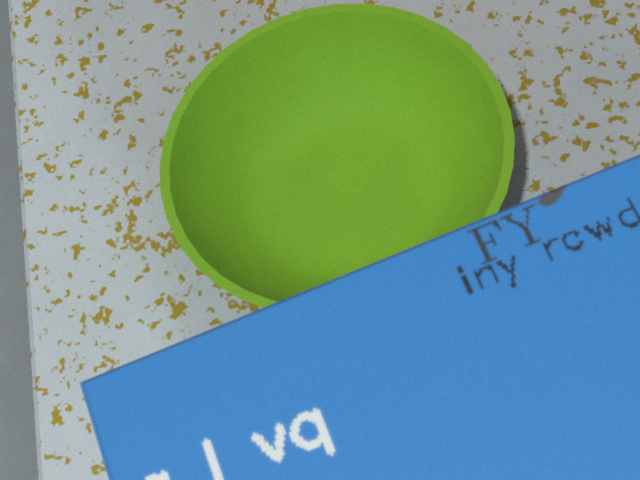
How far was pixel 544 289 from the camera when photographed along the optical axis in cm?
19.7

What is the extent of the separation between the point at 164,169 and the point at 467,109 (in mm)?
92

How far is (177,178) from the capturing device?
1.441 feet

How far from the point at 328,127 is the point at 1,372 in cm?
94.0

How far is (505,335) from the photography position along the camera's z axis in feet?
0.639

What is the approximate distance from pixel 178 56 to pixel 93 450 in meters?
0.137

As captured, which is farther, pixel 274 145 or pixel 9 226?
pixel 9 226

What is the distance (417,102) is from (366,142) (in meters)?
0.020

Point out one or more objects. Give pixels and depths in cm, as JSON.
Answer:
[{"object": "bowl", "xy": [332, 148], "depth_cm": 46.1}]

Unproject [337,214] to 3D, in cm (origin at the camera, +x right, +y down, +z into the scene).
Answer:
(0.5, -0.8, 45.0)

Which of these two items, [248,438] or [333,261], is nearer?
[248,438]

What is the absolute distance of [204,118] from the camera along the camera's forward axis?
45.2 cm

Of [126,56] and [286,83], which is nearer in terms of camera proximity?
[286,83]

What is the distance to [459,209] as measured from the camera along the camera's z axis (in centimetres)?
43.6

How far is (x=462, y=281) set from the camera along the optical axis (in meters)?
0.199

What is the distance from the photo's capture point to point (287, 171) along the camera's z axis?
1.509 ft

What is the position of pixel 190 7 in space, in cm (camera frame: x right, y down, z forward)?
(-4.4, -7.8, 50.0)

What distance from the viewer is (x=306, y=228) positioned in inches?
17.71
